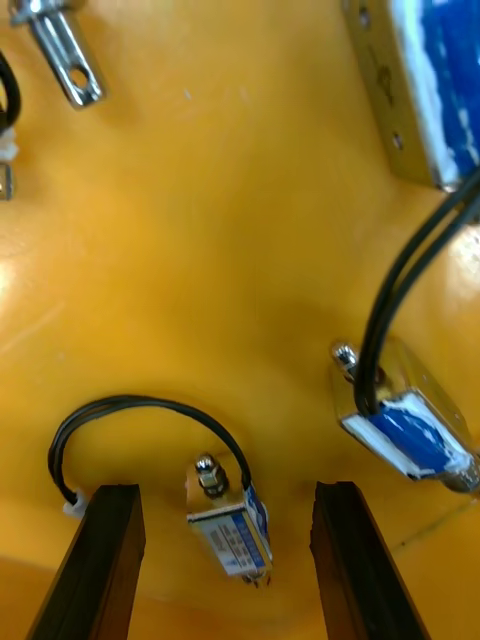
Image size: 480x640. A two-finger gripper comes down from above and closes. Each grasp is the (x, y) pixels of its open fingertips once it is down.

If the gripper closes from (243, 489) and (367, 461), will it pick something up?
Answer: No

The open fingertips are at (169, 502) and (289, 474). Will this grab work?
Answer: Yes

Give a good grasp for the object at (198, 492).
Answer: [[166, 516], [307, 478]]

